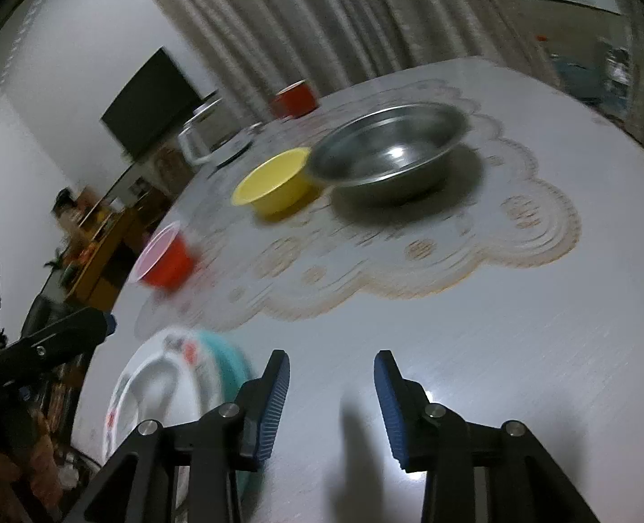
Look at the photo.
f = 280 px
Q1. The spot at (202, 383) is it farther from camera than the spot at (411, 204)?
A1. no

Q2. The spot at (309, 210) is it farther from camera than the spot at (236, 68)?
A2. no

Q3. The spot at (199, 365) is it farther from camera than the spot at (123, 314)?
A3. no

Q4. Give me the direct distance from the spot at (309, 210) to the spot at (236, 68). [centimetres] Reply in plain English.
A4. Between the spot at (309, 210) and the spot at (236, 68), the distance is 182.1 cm.

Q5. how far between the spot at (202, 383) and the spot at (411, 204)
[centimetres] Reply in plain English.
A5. From the spot at (202, 383) to the spot at (411, 204) it is 23.0 cm.

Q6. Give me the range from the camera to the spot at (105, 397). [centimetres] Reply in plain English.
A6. Measured from the camera, the spot at (105, 397) is 29.0 cm away.

